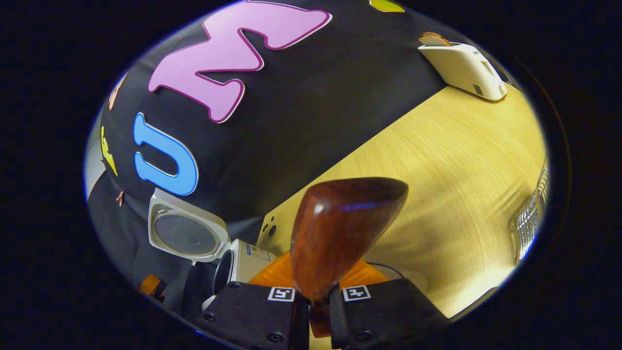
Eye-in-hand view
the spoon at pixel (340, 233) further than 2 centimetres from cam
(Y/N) Y
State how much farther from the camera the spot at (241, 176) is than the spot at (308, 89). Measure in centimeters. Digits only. 15.8
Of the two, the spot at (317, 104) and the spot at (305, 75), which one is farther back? spot at (317, 104)
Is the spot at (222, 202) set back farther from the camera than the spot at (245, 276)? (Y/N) Y
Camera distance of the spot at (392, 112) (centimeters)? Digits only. 31.4
